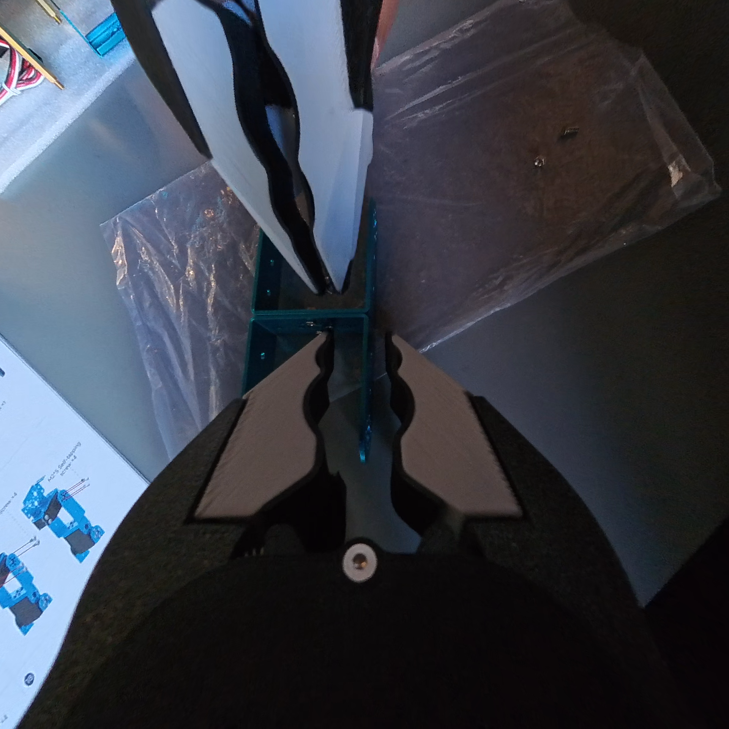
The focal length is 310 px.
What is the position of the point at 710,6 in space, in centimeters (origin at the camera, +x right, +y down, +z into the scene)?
(18.6, -19.3, 16.5)

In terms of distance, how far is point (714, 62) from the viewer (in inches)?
6.24

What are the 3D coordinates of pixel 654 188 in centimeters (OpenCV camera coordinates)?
(14.3, -8.7, 15.1)

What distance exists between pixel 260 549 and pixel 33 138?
0.333 m

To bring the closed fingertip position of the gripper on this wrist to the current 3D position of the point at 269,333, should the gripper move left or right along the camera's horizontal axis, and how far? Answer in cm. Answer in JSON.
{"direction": "left", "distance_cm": 4.9}

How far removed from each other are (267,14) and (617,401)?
189 millimetres

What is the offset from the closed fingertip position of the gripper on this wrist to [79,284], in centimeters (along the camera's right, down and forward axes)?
(-18.0, -3.6, 4.0)

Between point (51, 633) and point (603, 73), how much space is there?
0.408 metres

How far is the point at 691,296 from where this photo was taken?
0.140 metres

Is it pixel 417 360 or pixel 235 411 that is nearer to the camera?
pixel 235 411

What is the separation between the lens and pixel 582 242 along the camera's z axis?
0.497 ft

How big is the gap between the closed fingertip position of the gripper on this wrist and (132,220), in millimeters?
174

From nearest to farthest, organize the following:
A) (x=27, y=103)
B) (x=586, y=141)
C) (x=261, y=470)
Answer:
(x=261, y=470)
(x=586, y=141)
(x=27, y=103)

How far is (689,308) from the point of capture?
139 mm

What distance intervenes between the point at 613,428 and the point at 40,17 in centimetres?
49.5

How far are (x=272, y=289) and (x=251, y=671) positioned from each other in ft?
0.490

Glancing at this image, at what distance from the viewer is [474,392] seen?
14.6 cm

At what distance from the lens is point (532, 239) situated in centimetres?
15.5

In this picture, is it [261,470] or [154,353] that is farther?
[154,353]

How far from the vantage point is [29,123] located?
22.2cm

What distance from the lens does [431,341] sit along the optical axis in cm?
15.4

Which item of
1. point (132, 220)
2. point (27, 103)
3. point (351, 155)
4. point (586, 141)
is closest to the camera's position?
point (351, 155)

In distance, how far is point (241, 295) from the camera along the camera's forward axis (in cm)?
17.5

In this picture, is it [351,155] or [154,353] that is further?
[154,353]

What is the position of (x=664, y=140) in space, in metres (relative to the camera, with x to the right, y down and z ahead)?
(0.152, -0.113, 0.155)

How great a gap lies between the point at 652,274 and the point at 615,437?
0.079 meters

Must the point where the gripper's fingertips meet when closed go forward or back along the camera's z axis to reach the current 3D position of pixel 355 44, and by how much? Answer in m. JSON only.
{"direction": "back", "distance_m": 0.066}
